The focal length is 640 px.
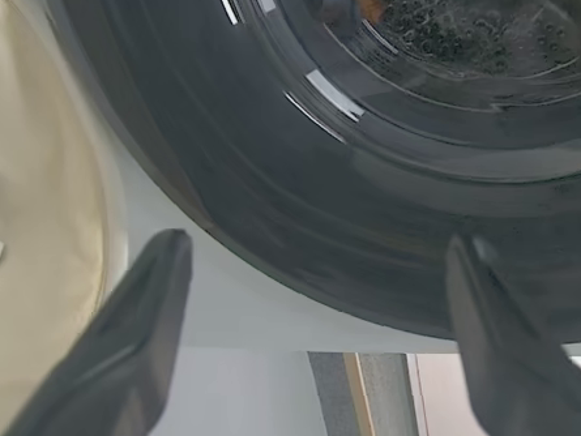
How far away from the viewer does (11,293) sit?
0.444 m

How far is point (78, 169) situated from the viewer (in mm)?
450

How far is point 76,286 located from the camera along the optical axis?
43.3 cm

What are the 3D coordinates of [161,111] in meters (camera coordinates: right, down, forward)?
(-0.078, -0.063, 0.392)

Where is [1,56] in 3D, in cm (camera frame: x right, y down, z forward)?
(-18.5, -10.3, 42.2)

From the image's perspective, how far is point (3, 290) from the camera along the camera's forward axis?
1.463 ft

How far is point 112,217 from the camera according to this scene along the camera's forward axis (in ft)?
1.446

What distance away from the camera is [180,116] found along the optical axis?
392 mm

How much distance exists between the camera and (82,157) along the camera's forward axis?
447 mm

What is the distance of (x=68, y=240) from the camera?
0.453 metres

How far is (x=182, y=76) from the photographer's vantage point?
37.6 centimetres
